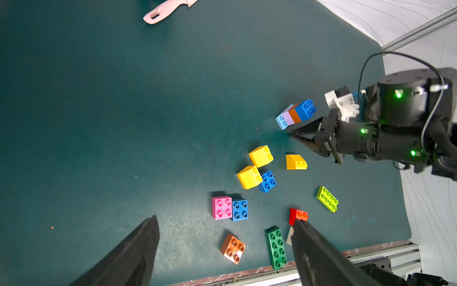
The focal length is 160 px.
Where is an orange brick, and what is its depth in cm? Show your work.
Location: (232, 249)
Edge pixels: (223, 242), (241, 254)
Apparent span = √((241 - 223)² + (254 - 242)²) = 22 px
Real span ≈ 3.7 cm
Depth = focal length · real span / apparent span = 160 · 3.7 / 22 = 26.9 cm
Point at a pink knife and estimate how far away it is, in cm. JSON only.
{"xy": [153, 18], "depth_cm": 28.8}
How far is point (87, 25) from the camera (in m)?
0.24
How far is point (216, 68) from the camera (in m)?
0.32
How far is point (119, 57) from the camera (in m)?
0.26
